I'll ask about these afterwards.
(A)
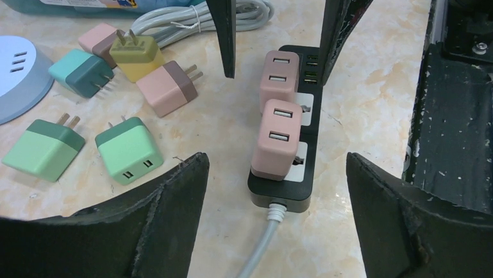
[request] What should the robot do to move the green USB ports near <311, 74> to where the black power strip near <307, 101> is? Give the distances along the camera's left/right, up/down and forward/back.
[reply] 0.6 centimeters left, 2.7 centimeters down, 1.8 centimeters back
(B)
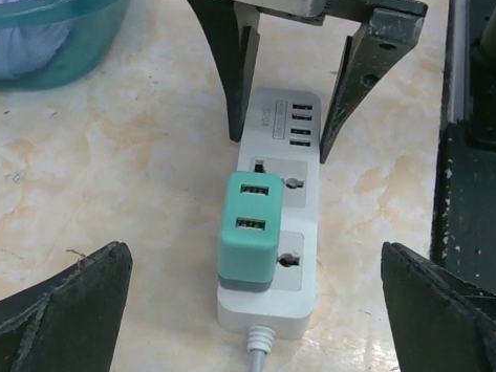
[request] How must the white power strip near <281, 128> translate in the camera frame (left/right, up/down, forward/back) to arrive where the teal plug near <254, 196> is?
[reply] 1.7 centimeters left, 4.3 centimeters down, 8.5 centimeters back
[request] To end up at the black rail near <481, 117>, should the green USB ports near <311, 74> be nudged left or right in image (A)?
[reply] Right
